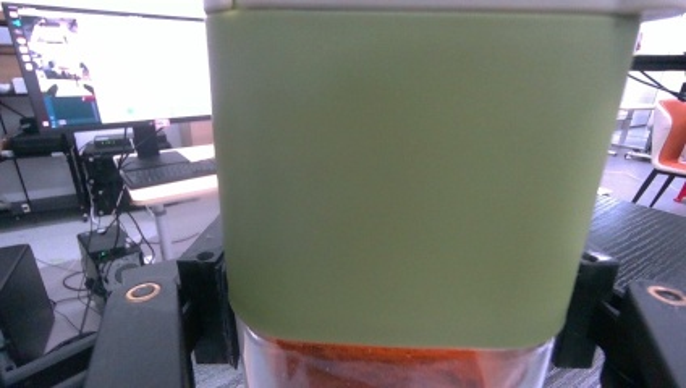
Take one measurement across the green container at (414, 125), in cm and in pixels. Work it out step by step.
Actual span: about 6.2 cm
Opposite edges: (219, 176), (597, 181)
Apparent span = sqrt((597 - 219)^2 + (181 - 176)^2) = 378 px
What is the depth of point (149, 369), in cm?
5.2
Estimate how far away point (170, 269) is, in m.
0.080
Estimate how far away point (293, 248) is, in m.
0.059
